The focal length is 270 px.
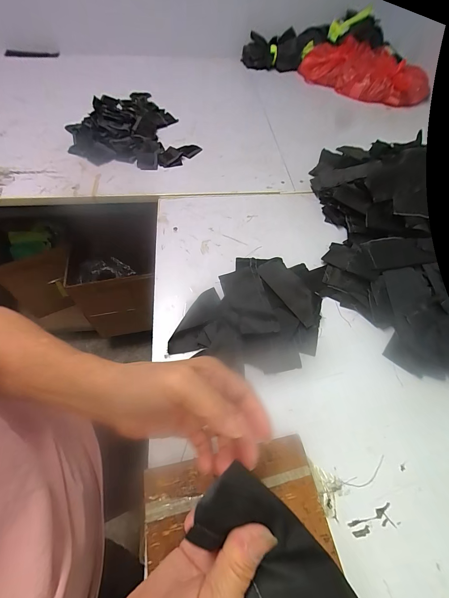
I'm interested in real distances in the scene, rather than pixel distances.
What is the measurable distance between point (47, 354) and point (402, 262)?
19.08 inches

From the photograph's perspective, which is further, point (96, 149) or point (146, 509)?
point (96, 149)

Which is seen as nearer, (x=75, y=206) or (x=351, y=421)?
(x=351, y=421)

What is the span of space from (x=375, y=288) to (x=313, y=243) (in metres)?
0.138

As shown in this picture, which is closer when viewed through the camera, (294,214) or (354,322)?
(354,322)

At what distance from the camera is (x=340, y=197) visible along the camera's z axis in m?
0.531

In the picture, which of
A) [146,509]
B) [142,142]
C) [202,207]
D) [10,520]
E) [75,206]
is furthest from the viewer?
[142,142]

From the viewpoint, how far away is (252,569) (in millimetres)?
156

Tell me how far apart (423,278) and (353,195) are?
0.682 feet

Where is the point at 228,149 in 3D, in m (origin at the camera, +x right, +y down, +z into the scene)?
(0.010, -0.395, 0.716)

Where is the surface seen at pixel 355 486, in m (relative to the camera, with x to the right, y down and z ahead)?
(0.146, 0.209, 0.300)

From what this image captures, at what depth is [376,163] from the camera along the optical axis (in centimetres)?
55.5

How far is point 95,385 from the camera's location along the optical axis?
19.5 centimetres

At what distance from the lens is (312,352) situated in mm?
384

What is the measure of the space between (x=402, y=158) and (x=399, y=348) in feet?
1.206

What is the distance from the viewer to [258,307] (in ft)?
1.305

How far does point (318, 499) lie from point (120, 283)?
721mm

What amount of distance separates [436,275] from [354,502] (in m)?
0.334

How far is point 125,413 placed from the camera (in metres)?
0.187

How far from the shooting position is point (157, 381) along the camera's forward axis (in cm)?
17.7

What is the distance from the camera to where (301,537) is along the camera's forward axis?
0.527 feet

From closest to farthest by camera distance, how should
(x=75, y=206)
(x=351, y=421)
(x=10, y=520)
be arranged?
(x=10, y=520) < (x=351, y=421) < (x=75, y=206)

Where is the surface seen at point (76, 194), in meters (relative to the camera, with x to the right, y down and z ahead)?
(-0.318, -0.224, 0.580)
